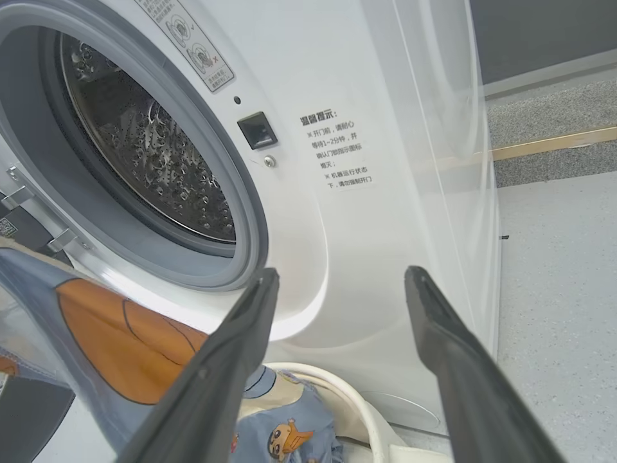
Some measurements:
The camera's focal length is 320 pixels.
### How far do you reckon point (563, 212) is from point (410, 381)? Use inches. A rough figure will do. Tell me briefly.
The segment joining point (563, 212) and point (410, 381) has a length of 23 in.

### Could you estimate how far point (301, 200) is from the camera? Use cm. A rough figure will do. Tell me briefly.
In camera coordinates, point (301, 200) has a depth of 25 cm.

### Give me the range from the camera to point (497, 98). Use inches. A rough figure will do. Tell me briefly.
Measured from the camera, point (497, 98) is 34 in away.

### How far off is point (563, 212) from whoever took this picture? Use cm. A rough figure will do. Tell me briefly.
Point (563, 212) lies at roughly 63 cm from the camera.

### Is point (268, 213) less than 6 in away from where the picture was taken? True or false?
False

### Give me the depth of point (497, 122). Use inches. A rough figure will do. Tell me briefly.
The z-distance from the camera to point (497, 122) is 31 in.

